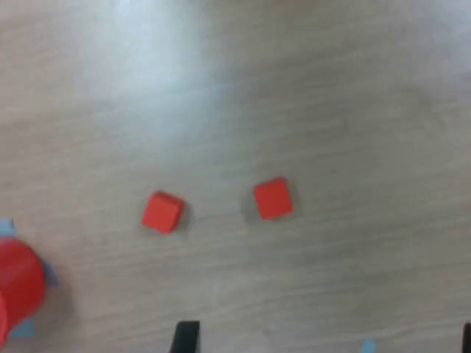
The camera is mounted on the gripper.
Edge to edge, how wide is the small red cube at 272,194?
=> The small red cube at 272,194: about 2.6 cm.
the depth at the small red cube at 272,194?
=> I'd say 35.4 cm.
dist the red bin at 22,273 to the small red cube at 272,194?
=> Looks like 21.9 cm.
